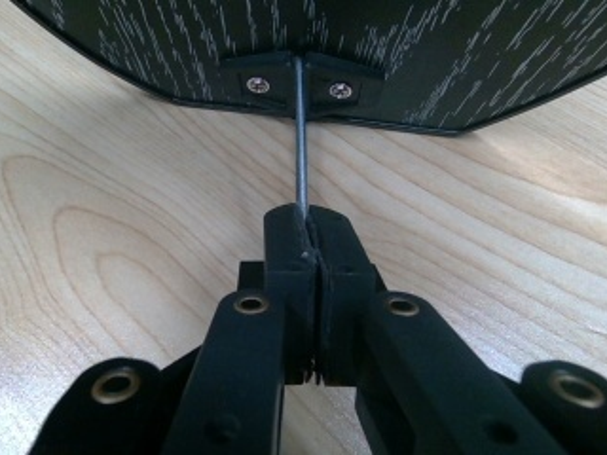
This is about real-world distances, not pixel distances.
measured distance point (167, 182) to point (14, 74): 3.2 in
measured distance point (602, 21) to point (313, 211): 2.5 in
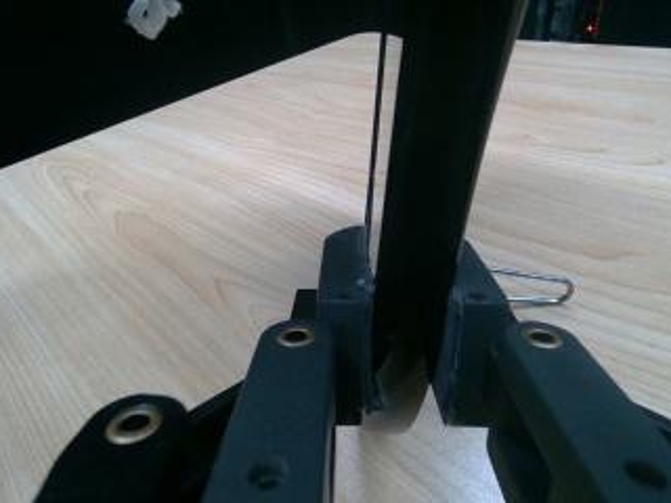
measured distance point (187, 70) to point (500, 327): 45.8 in
measured distance point (667, 82) to point (296, 147): 11.7 in
